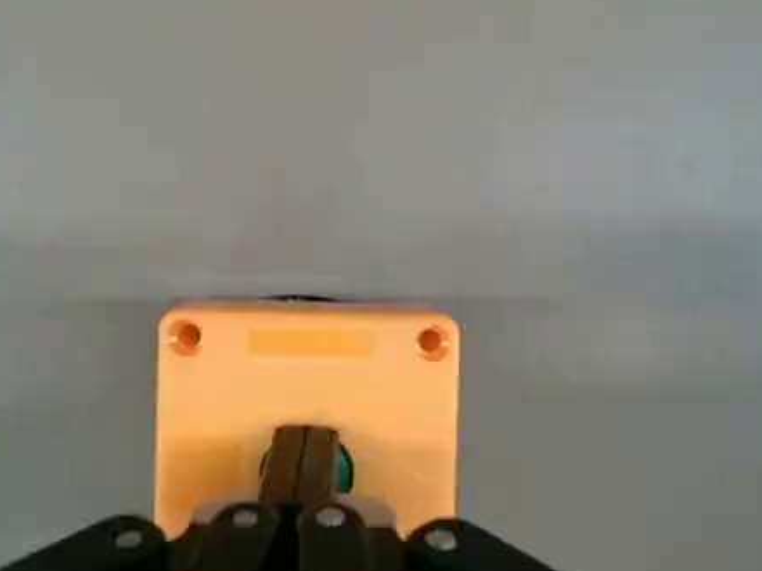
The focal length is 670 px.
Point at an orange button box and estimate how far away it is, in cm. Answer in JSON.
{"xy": [222, 400], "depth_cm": 16.5}
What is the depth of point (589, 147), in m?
0.23
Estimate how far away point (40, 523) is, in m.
0.23
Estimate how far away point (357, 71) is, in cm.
22.7
